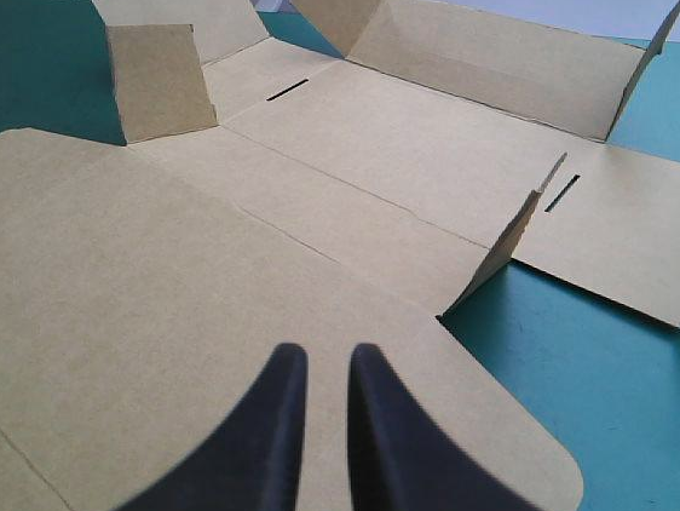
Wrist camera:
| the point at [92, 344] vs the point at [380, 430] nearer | point at [380, 430] |
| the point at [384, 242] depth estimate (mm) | 407 |
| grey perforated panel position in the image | can't see any grey perforated panel |
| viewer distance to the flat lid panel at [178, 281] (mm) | 372 |
